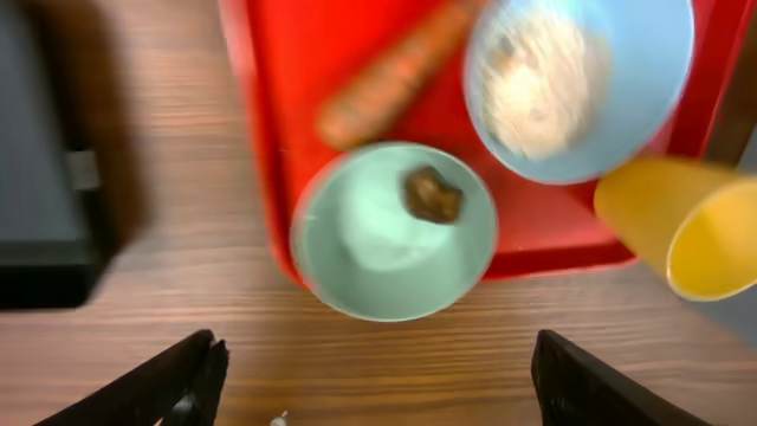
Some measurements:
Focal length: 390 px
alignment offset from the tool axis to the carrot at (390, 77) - 1 centimetre right; 5 centimetres up
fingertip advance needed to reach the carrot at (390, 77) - 14 centimetres
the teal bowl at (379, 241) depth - 27 centimetres
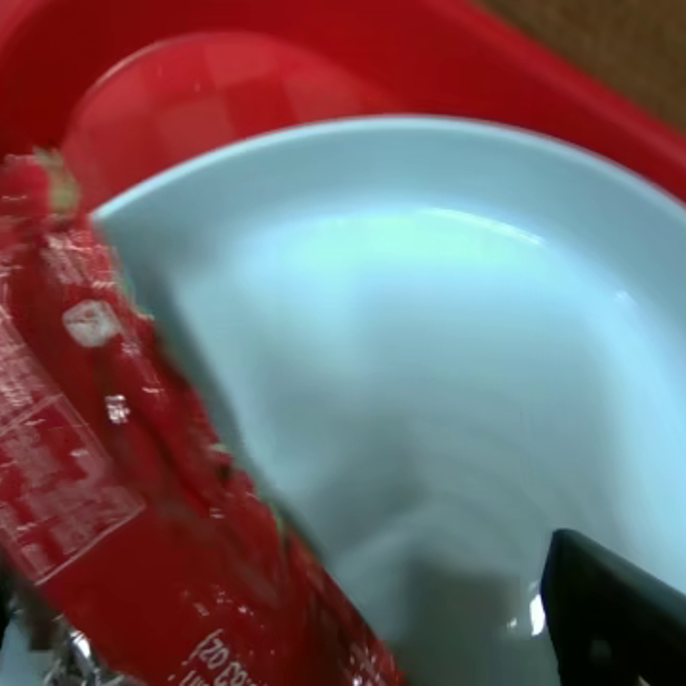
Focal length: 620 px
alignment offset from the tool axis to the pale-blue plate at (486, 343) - 4 centimetres right; 2 centimetres up
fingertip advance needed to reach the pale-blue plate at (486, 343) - 4 centimetres
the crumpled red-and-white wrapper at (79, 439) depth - 8 centimetres
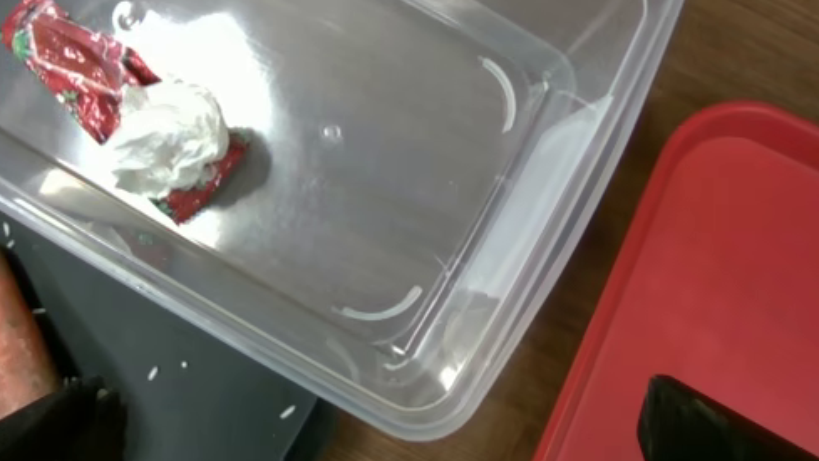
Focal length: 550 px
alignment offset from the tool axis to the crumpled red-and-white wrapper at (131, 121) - 10 centimetres left; 1 centimetre up
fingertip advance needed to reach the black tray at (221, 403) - 12 centimetres
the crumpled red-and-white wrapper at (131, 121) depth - 22 centimetres
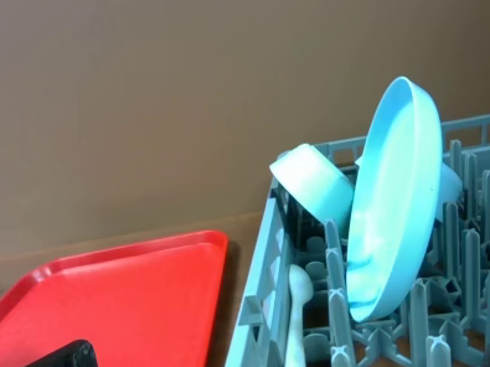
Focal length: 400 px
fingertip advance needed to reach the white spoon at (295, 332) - 18 centimetres
